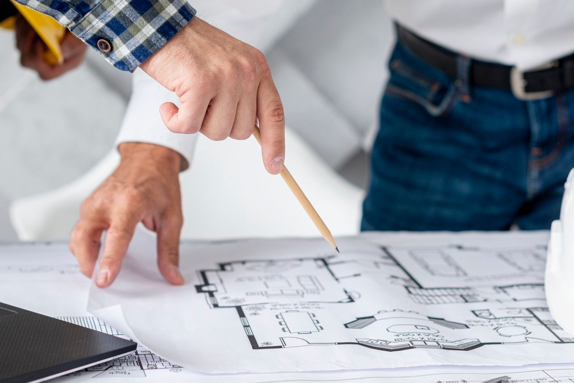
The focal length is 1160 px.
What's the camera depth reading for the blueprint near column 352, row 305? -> 1021 mm
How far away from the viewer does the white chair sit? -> 1751 mm
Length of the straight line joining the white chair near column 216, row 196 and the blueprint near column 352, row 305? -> 748 mm
